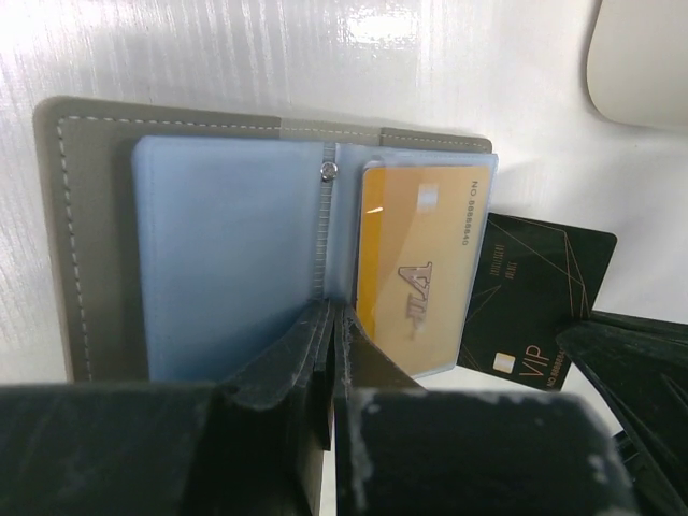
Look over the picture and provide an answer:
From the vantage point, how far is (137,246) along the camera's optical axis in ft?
0.390

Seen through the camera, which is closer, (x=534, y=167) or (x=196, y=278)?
(x=196, y=278)

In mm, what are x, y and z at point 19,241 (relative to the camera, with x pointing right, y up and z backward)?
(-88, 6, -111)

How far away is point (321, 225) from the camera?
13.3 cm

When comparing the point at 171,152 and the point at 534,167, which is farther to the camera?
the point at 534,167

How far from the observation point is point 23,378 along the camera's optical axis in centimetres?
12.3

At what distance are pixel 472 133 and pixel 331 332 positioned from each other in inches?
4.10

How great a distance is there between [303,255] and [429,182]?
0.051 metres

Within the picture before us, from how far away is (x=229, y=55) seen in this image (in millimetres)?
119

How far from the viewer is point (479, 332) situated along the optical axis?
0.194 metres

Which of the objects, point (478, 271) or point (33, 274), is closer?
point (33, 274)

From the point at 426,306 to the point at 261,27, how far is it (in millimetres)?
113

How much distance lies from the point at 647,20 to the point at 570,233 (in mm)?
83

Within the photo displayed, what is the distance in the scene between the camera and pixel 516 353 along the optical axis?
18.9 cm

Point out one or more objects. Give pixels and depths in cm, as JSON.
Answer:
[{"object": "gold card", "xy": [414, 269], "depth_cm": 15.7}]

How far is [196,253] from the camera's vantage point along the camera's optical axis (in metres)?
0.113

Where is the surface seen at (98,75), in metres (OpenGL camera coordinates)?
(-0.064, 0.048, -0.106)

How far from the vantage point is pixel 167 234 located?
0.354 feet
